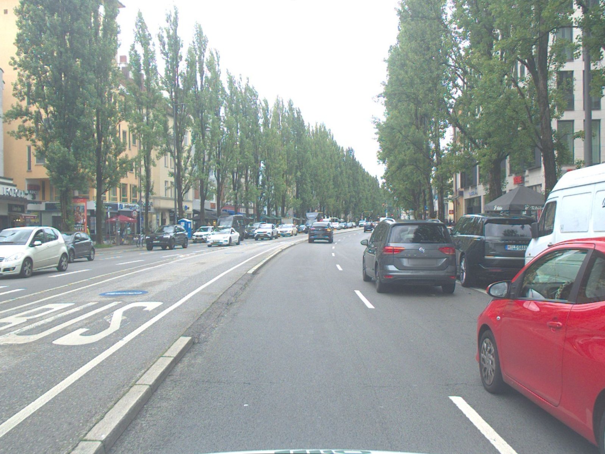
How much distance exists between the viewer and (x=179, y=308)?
1038cm

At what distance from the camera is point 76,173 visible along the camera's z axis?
149 ft

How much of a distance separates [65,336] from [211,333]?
1.89 m

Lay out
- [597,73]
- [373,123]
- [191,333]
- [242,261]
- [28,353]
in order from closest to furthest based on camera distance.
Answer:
[28,353]
[191,333]
[597,73]
[242,261]
[373,123]

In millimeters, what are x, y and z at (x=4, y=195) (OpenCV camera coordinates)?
(-24283, -2432, 49215)

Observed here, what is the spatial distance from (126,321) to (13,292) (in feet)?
24.2

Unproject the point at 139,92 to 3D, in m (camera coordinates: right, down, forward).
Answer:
(-15.82, -12.37, 58.76)

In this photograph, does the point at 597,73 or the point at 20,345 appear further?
the point at 597,73

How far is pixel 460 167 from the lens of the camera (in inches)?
1331

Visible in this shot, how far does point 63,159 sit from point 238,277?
3203 centimetres

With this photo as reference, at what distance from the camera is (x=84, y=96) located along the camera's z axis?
4469cm

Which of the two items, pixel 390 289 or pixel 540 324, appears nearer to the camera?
pixel 540 324

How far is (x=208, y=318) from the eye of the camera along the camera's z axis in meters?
9.36

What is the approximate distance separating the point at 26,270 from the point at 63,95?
29.9 meters

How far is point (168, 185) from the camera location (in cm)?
7852

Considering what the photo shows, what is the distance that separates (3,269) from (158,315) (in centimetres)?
1234

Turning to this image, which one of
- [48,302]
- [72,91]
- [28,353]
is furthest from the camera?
[72,91]

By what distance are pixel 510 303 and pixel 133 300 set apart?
7858mm

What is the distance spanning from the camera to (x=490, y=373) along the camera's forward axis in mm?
6419

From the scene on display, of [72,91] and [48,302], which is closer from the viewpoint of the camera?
[48,302]

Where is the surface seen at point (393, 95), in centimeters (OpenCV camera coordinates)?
(794, -1090, 5328)

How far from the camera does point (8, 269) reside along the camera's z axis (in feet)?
64.1

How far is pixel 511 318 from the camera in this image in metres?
5.38
